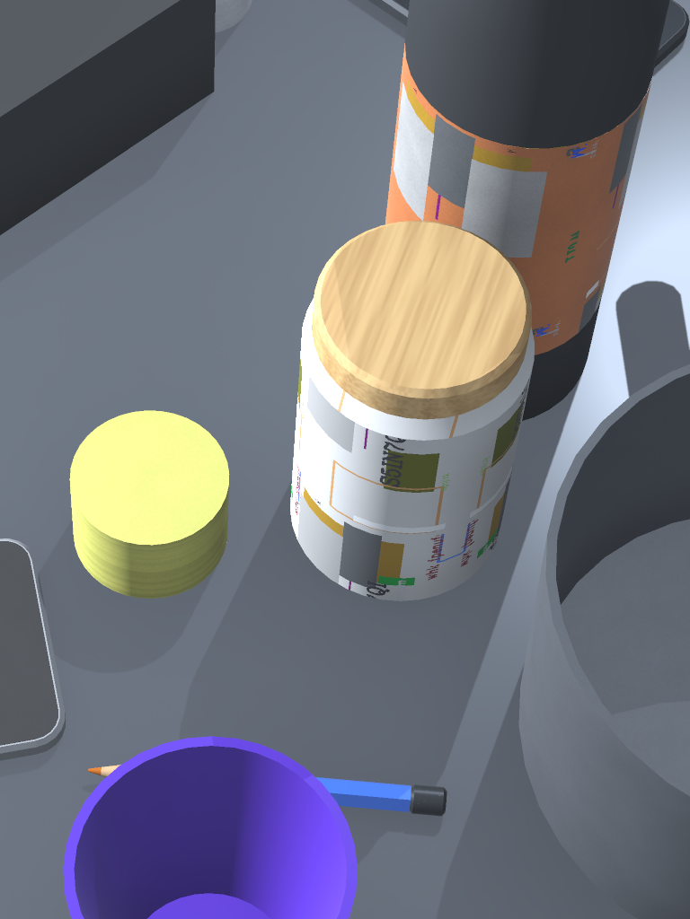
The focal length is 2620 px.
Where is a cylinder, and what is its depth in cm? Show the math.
Pixel: (150, 503)
Edge pixels: (149, 410), (149, 598)
Apparent span = 598 - 410 = 188 px
True span ≈ 6.1 cm
Distance = focal length × true span / apparent span = 2620 × 6.1 / 188 = 85.0 cm
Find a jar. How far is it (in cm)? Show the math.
Pixel: (409, 408)
Edge pixels: (298, 403), (521, 418)
Apparent span = √((521 - 298)² + (418 - 403)²) = 224 px
True span ≈ 6.9 cm
Distance = focal length × true span / apparent span = 2620 × 6.9 / 224 = 80.7 cm
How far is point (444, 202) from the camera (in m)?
0.81
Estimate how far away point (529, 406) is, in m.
0.90
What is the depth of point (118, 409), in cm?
89.7
